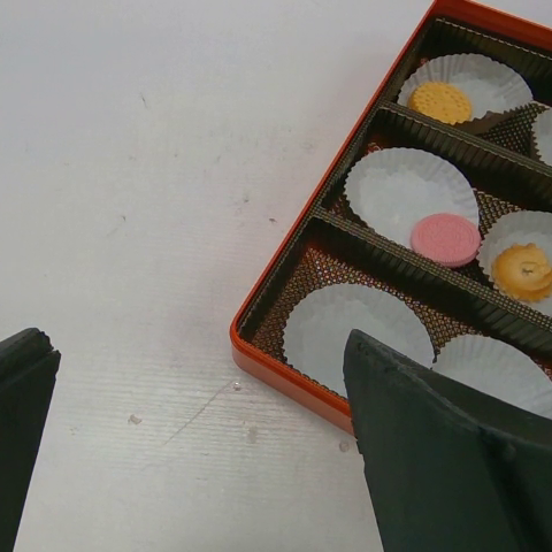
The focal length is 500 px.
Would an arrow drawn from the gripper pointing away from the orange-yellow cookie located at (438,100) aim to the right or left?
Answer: Left
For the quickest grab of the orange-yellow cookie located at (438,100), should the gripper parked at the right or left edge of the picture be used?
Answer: Right
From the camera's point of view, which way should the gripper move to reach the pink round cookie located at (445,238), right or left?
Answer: Right
